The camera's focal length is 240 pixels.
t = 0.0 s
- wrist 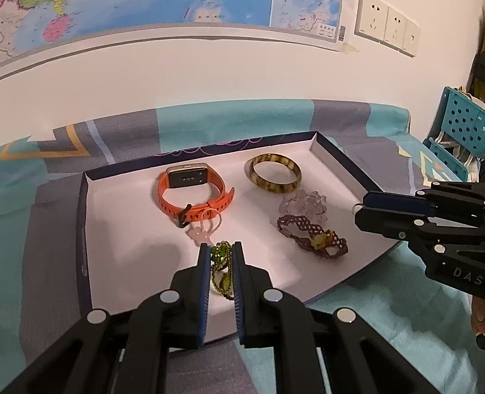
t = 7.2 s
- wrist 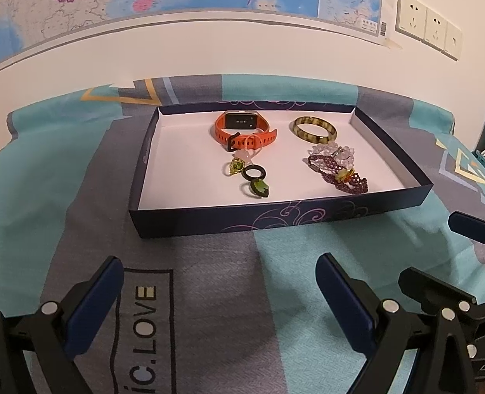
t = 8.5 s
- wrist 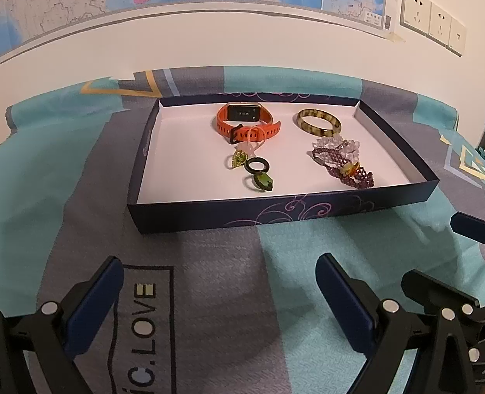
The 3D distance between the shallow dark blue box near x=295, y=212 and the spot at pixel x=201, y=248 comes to 0.074 meters.
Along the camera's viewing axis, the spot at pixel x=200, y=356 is 0.112 meters out.
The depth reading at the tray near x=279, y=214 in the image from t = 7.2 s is 0.178 meters.
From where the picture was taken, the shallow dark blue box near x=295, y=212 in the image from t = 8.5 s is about 0.176 meters away.
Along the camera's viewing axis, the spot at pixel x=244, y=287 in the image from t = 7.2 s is 0.153 meters out.
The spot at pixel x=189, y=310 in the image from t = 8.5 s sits 0.132 meters from the camera.
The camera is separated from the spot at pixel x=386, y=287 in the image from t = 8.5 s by 0.146 meters.
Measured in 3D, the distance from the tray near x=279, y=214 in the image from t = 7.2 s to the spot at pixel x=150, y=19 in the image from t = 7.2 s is 0.338 meters.
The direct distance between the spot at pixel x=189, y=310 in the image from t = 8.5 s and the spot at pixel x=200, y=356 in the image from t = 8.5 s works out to 0.031 meters.
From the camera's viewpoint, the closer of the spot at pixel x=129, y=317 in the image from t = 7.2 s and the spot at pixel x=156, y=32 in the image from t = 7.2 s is the spot at pixel x=129, y=317 in the image from t = 7.2 s.
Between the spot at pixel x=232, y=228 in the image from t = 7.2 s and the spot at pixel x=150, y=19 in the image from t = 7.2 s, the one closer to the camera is the spot at pixel x=232, y=228 in the image from t = 7.2 s.
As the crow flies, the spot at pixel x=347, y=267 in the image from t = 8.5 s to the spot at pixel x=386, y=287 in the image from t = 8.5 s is 0.038 meters.
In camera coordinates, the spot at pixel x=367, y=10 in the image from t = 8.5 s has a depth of 0.279 meters.
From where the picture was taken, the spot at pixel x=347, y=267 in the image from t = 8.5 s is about 0.159 meters away.
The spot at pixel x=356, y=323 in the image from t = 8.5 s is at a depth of 0.068 meters.
